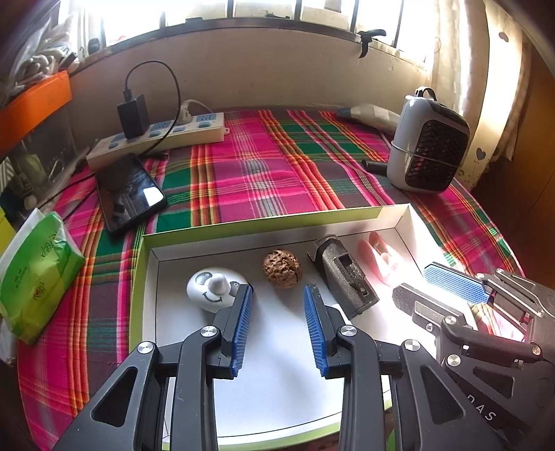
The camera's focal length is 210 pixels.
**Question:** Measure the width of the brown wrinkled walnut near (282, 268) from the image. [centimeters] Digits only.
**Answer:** 2.6

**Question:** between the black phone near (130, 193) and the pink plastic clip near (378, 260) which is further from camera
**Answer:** black phone

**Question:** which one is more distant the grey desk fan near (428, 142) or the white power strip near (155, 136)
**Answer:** white power strip

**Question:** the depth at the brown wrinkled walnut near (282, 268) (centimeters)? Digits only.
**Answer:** 14.5

